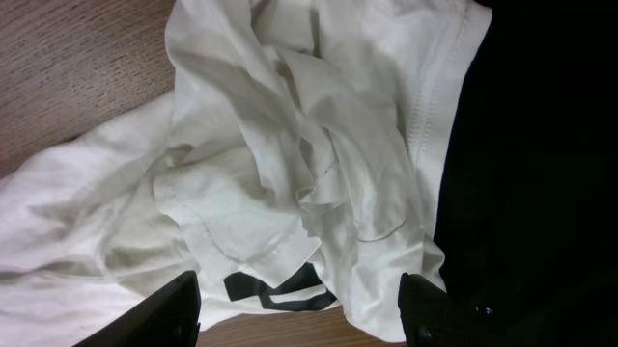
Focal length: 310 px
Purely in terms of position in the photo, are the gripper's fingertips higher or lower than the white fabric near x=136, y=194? Lower
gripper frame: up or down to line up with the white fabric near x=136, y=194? Down
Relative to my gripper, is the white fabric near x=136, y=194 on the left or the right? Left
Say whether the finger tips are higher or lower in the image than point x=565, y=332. Higher
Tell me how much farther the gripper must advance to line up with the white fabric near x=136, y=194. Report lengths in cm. 10.2 centimeters
